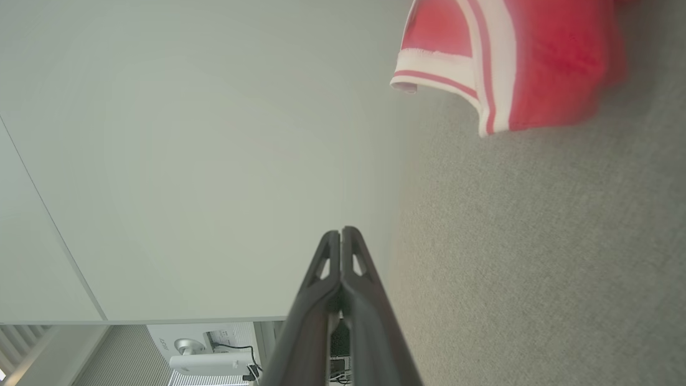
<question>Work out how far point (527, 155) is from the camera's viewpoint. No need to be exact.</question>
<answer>approx. 187 mm</answer>
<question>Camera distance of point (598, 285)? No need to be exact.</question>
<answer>approx. 142 mm</answer>
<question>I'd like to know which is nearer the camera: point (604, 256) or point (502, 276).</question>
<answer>point (604, 256)</answer>
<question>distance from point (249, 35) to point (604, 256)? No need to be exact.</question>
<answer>approx. 646 mm</answer>
